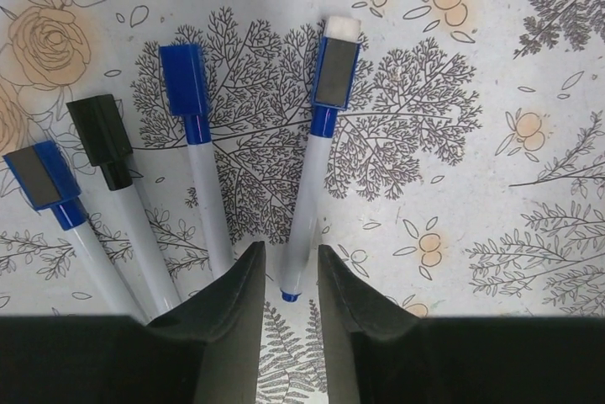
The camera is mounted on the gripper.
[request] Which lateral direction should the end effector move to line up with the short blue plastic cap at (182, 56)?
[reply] left
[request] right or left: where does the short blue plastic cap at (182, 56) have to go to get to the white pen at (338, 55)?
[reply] right
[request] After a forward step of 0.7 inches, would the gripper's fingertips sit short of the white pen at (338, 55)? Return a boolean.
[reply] true
